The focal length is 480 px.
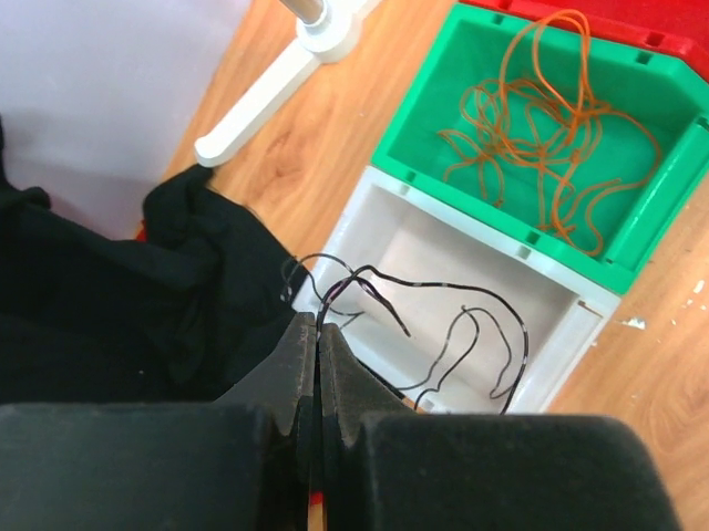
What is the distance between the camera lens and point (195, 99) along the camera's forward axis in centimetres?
53.5

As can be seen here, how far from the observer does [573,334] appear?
0.308 metres

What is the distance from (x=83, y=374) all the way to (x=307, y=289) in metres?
0.182

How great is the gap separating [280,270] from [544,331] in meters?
0.236

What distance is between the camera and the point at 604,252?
1.089 feet

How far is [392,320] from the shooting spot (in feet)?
1.327

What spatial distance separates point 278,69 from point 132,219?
0.835 ft

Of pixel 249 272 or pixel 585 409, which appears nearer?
pixel 585 409

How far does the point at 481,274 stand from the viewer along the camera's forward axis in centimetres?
37.6

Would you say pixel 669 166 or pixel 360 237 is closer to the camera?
pixel 669 166

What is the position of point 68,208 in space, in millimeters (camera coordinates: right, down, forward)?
(-304, -61, 485)

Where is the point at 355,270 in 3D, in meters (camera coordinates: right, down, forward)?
(0.000, 0.004, 0.387)

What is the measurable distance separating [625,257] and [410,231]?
0.160 m

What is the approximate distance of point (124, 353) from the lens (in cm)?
40.6

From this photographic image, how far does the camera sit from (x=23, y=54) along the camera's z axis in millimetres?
384

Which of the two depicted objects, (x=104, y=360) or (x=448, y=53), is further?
(x=104, y=360)

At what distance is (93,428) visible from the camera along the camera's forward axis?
3.2 centimetres
